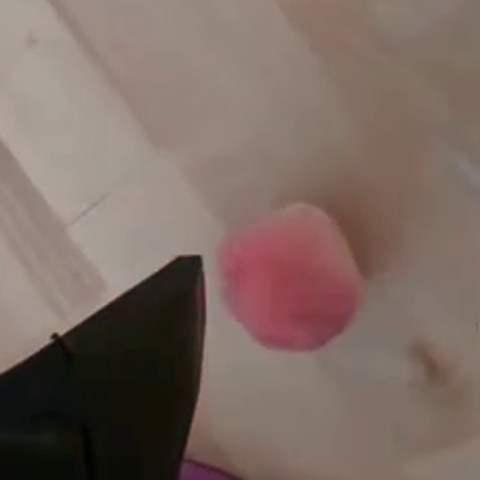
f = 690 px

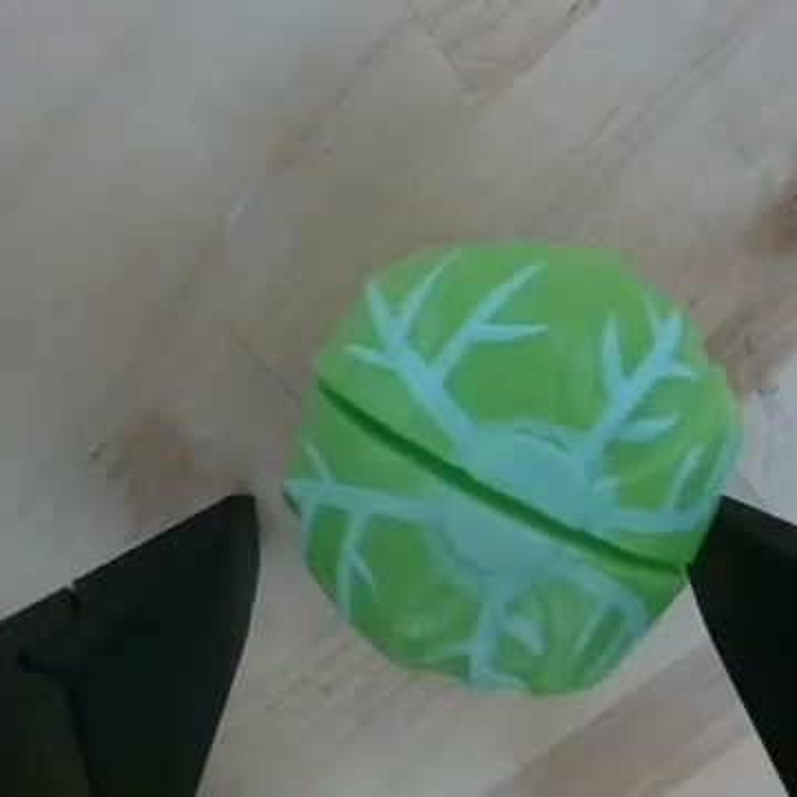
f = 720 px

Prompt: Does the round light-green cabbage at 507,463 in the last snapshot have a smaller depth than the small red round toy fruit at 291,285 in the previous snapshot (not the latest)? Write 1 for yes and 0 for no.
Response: 1

